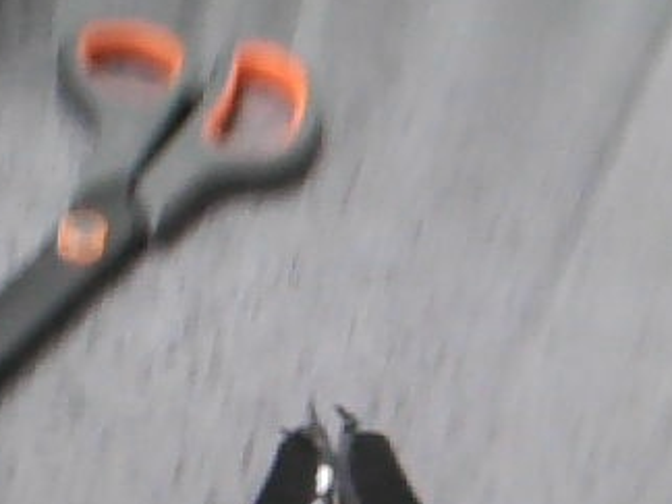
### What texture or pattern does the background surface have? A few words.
Grey, streaky, wood-like grain

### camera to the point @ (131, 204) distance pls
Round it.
Maybe 26 centimetres.

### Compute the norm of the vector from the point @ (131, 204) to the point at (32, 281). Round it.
It's about 4 centimetres.

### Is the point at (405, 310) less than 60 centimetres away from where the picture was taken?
yep

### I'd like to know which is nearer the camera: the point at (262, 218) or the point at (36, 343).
The closer one is the point at (36, 343).

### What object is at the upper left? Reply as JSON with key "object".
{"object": "scissors"}

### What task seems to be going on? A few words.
Possibly reaching to pick something up

